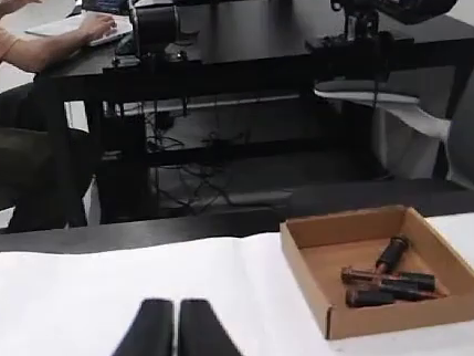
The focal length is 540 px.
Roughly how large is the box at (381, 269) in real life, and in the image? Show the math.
True size: about 15.9 cm
Edge pixels: (298, 281), (461, 258)
Apparent size = sqrt((461 - 298)^2 + (281 - 258)^2) = 165 px
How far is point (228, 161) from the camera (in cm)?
245.3
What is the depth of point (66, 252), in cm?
68.7
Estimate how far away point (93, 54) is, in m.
1.533
